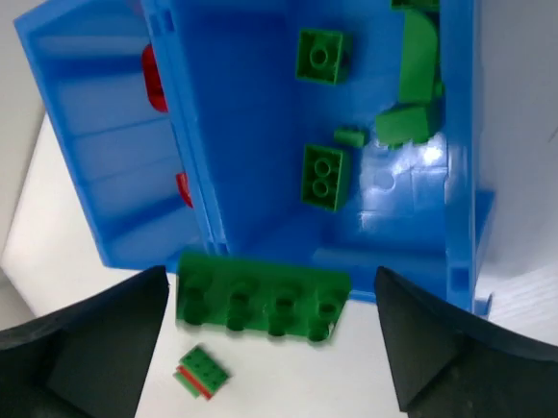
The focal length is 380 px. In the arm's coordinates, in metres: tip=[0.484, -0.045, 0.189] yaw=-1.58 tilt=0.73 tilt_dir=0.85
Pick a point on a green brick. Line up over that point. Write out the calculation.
Green brick: pixel (326, 173)
Spot straight below the gripper: (269, 276)
Error right in the picture ≈ -0.054 m (measured parallel to the ground, though from here the point appears right of the landing spot)
Error up in the picture ≈ 0.000 m
Picture right, in the arm's axes = (cos(yaw), sin(yaw)) = (cos(-1.58), sin(-1.58)) = (-0.009, -1.000)
Picture up, in the arm's axes = (-sin(yaw), cos(yaw)) = (1.000, -0.009)
Move = error right · picture right + error up · picture up = -0.054 · (-0.009, -1.000) + 0.000 · (1.000, -0.009) = (0.000, 0.054) m
New position = tip + move = (0.484, -0.045) + (0.000, 0.054) = (0.484, 0.009) m
Distance to move = √(0.000² + 0.054²) = 0.054 m
Already lined up (within 0.02 m)? 0.054 ≥ 0.02, so no
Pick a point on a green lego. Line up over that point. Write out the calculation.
Green lego: pixel (324, 50)
Spot straight below the gripper: (269, 276)
Error right in the picture ≈ -0.055 m (measured parallel to the ground, though from here the point appears right of the landing spot)
Error up in the picture ≈ 0.083 m
Picture right, in the arm's axes = (cos(yaw), sin(yaw)) = (cos(-1.58), sin(-1.58)) = (-0.009, -1.000)
Picture up, in the arm's axes = (-sin(yaw), cos(yaw)) = (1.000, -0.009)
Move = error right · picture right + error up · picture up = -0.055 · (-0.009, -1.000) + 0.083 · (1.000, -0.009) = (0.083, 0.054) m
New position = tip + move = (0.484, -0.045) + (0.083, 0.054) = (0.567, 0.009) m
Distance to move = √(0.083² + 0.054²) = 0.099 m
Already lined up (within 0.02 m)? 0.099 ≥ 0.02, so no
